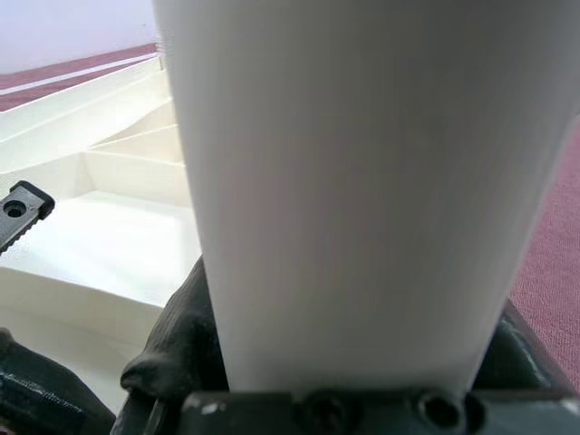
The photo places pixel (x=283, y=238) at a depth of 6 centimetres.
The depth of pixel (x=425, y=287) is 6 centimetres.
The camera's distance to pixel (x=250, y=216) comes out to 6 centimetres.
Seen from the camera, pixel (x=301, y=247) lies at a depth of 6 centimetres.
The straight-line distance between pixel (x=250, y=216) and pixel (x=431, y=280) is 3 centimetres.
